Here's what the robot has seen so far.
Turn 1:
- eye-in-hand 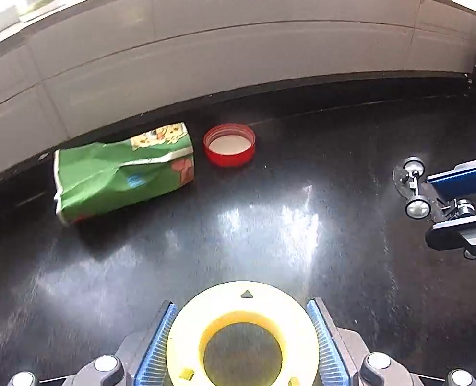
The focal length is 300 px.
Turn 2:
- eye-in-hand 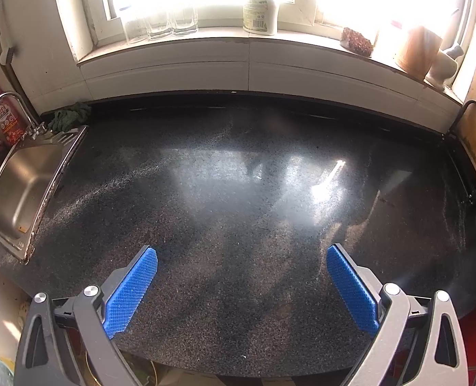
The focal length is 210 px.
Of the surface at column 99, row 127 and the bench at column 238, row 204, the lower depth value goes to the bench at column 238, row 204.
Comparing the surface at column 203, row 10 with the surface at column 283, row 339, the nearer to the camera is the surface at column 283, row 339.
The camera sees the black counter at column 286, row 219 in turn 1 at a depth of 0.242 meters.
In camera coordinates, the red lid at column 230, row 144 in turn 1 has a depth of 0.287 meters.
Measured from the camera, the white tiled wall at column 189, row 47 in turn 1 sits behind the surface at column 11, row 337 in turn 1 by 0.080 meters.
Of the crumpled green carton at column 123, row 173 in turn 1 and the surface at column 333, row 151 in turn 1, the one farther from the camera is the surface at column 333, row 151 in turn 1.
